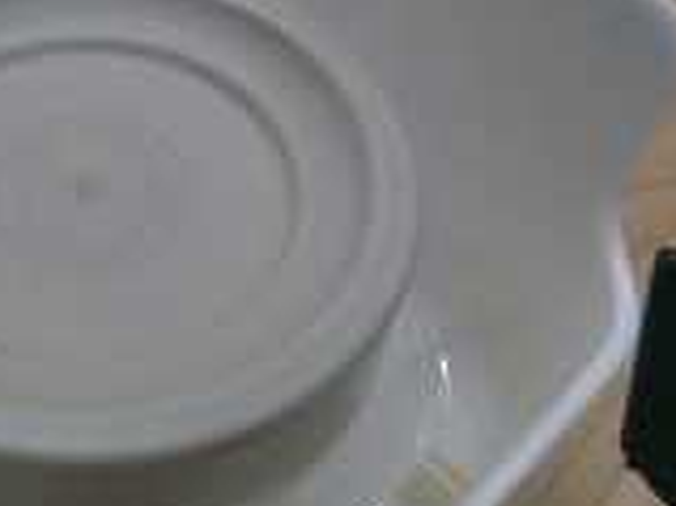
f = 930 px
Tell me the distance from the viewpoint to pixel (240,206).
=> Close to 11.2 centimeters.
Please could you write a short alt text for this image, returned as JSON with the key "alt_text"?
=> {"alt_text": "Blurry close-up of a pale round object with concentric rings inside a white container on a wooden surface"}
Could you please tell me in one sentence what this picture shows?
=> A blurry close-up shows a round, pale object with concentric rings resting in a white container on a wooden surface.
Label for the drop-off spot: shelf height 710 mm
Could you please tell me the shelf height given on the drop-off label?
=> 710 mm
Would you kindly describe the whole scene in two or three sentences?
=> A pale, round object with raised rings and a faint circular marking sits in a white, glossy container with curved corners. Light brown wood is visible beyond the container's rim, and a dark object, probably part of the gripper, comes in at the right edge. The image is soft and out of focus.
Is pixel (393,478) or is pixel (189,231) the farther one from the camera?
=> Pixel (393,478) is deeper.
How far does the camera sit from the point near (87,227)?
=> The point near (87,227) sits about 10.6 centimeters away.
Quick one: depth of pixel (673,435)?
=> 9.6 centimeters from the camera.
